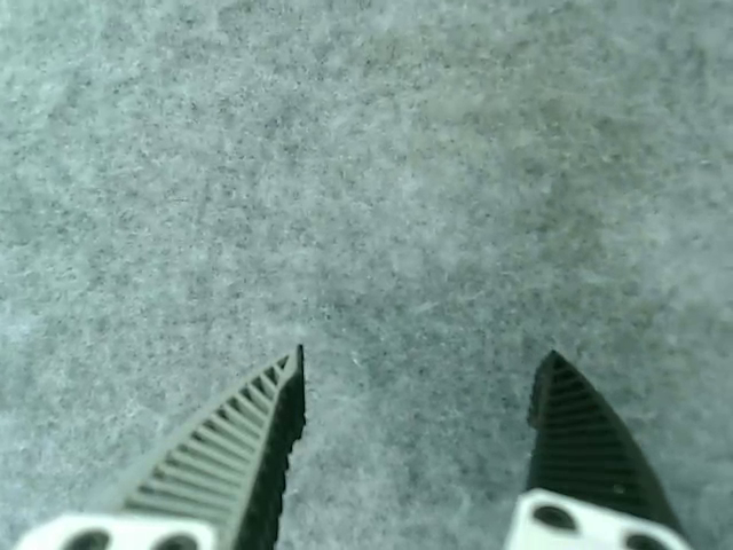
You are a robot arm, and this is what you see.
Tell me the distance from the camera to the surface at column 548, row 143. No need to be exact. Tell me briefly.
The surface at column 548, row 143 sits about 13 cm away.
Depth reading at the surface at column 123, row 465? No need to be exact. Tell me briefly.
Close to 13 cm.
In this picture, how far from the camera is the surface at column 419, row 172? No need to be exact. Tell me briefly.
It's about 13 cm away.
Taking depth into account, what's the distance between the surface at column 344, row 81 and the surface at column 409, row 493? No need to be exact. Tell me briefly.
I'd say 10 cm.
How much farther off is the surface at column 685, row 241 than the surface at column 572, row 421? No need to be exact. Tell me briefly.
Around 3 cm, I think.
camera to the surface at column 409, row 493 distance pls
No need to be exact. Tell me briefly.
Approximately 12 cm.
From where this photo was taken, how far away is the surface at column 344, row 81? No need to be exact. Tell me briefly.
It's roughly 14 cm from the lens.
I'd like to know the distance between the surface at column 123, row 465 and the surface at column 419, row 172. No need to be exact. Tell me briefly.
That's roughly 10 cm.
